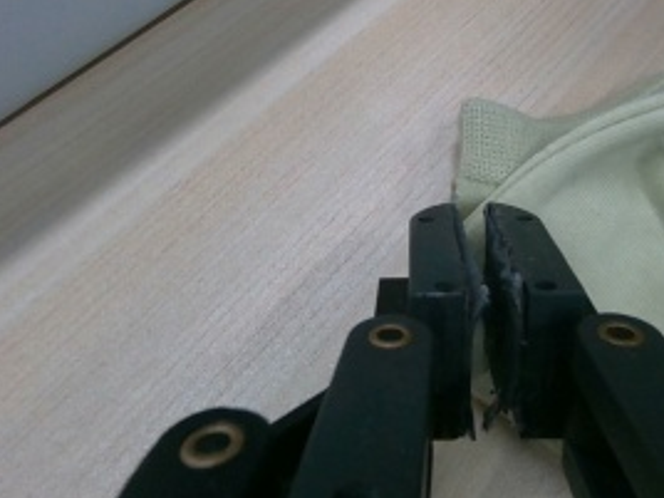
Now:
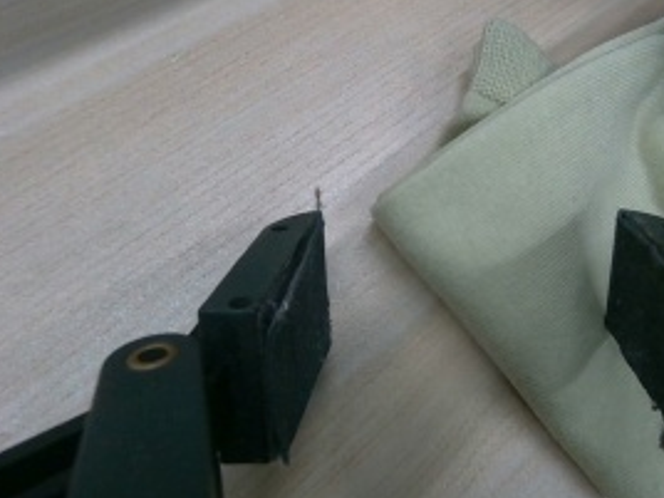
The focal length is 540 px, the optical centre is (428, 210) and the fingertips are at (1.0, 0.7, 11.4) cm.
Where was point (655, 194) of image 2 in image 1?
out of view
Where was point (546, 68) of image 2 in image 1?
[538, 139]
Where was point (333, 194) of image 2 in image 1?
[346, 292]
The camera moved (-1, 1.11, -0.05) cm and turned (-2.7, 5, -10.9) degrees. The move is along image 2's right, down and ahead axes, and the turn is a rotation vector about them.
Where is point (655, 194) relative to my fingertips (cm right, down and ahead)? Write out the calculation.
Match in image 1: out of view, so can't triangulate
Depth by eye ≈ 11.1 cm
Right of the camera = (x - centre x) × depth / focal length = (655 - 428) × 11.1 / 540 = 4.7 cm
Down from the camera = (y - centre y) × depth / focal length = (194 - 210) × 11.1 / 540 = -0.3 cm
Offset = (right, down, depth) - fingertips = (4.7, -0.3, 11.1) - (1.0, 0.7, 11.4) = (3.7, -1.0, -0.3) cm
Between the fingers? maybe
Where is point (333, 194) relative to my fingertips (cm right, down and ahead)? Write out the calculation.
Match in image 1: (346, 292)
Lens distortion: small
Corrected for the turn = (346, 292) rotated by (2.7, -5, 10.9) degrees = (286, 246)
Disparity in y = 246 - 194 = 52 px
Pixels from centre = 246 - 210 = 36 px
Depth = (focal length × move down - pixels from centre × move ahead) / disparity = (540 × 1.11 - 36 × (-0.05)) / 52 = (599.4 - (-1.8)) / 52 = 601.2 / 52 = 11.6 cm
Right of the camera = (x - centre x) × depth / focal length = (333 - 428) × 11.6 / 540 = -2.0 cm
Down from the camera = (y - centre y) × depth / focal length = (194 - 210) × 11.6 / 540 = -0.3 cm
Offset = (right, down, depth) - fingertips = (-2.0, -0.3, 11.6) - (1.0, 0.7, 11.4) = (-3.0, -1.0, 0.2) cm
Between the fingers? maybe
